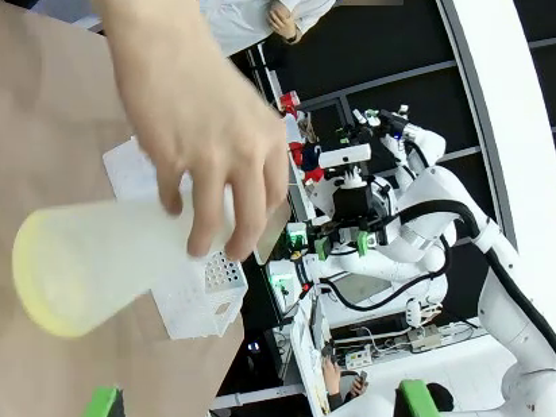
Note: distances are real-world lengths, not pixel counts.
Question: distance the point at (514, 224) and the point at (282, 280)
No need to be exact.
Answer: 318cm.

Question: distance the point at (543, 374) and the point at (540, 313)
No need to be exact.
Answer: 11cm.

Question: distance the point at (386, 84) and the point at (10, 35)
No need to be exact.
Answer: 427cm.

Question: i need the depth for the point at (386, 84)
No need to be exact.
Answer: 440cm.

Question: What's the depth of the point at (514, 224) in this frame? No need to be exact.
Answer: 424cm.

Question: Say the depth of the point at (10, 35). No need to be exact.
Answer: 46cm.

